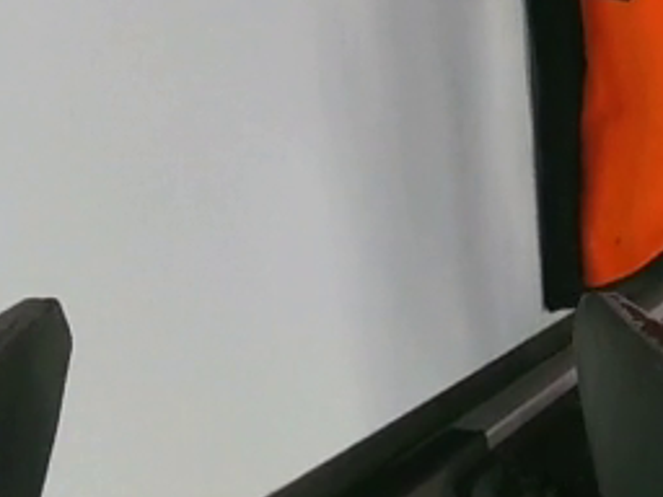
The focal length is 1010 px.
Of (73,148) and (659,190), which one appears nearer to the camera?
(73,148)

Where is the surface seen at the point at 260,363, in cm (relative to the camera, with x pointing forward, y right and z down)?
(37.9, -2.7, 4.2)

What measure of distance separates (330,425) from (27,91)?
0.190 meters

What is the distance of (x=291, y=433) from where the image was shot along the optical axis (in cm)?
39.4

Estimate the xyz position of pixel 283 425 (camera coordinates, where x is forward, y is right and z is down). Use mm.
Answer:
(389, -19, 66)

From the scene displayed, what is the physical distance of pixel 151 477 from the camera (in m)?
0.337

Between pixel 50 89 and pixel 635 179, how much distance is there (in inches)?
14.38

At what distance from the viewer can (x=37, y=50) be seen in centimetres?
29.4

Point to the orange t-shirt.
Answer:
(651, 130)

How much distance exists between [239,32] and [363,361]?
0.150 metres

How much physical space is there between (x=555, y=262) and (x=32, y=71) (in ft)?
1.111

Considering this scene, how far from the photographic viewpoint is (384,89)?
1.422 ft

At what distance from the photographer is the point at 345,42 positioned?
410 mm

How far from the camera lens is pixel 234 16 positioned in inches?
14.12

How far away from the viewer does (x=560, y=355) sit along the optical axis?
0.578 meters

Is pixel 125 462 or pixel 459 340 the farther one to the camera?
pixel 459 340

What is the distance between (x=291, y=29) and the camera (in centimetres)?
38.3

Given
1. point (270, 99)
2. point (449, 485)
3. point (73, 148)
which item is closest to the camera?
point (73, 148)
